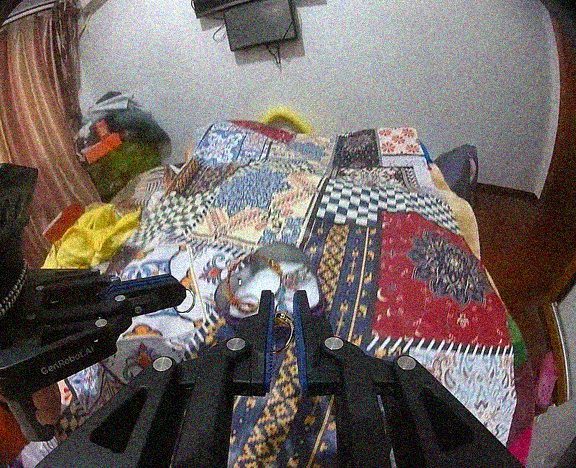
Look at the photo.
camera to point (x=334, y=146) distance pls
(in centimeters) 70.9 cm
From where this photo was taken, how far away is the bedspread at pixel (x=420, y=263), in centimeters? 22.1 cm
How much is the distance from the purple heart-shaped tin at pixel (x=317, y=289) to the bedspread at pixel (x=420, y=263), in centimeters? 11.9 cm
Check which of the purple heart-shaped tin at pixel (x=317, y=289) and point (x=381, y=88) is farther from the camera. point (x=381, y=88)
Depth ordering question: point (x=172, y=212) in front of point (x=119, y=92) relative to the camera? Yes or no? yes
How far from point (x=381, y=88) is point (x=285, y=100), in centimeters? 57.0 cm
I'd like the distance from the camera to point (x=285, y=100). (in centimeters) 124.2 cm
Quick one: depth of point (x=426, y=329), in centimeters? 16.3 cm
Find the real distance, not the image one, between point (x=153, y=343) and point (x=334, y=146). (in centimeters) 71.1 cm
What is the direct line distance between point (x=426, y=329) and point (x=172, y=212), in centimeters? 45.2 cm
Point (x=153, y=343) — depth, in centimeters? 18.3 cm
